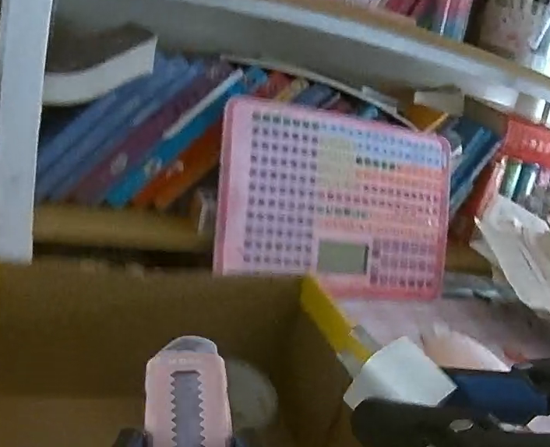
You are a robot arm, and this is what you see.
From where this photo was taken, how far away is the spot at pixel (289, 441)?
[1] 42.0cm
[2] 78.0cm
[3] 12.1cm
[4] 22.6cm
[1] 42.0cm
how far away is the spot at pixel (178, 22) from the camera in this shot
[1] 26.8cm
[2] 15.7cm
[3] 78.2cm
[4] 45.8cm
[3] 78.2cm
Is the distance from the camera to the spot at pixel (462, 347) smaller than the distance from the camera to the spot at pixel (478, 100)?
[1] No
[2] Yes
[2] Yes
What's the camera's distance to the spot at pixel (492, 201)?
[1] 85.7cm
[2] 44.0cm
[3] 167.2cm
[1] 85.7cm
